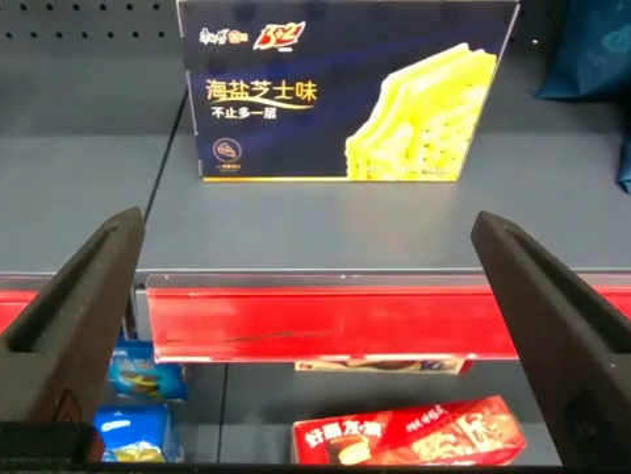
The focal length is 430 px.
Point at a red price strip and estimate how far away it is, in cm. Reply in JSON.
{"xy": [388, 323], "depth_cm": 23.0}
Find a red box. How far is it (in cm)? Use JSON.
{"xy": [427, 435], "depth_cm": 47.6}
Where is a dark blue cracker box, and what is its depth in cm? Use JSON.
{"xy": [342, 92], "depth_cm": 24.6}
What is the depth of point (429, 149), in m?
0.270
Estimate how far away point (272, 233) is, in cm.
24.8
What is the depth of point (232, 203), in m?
0.267
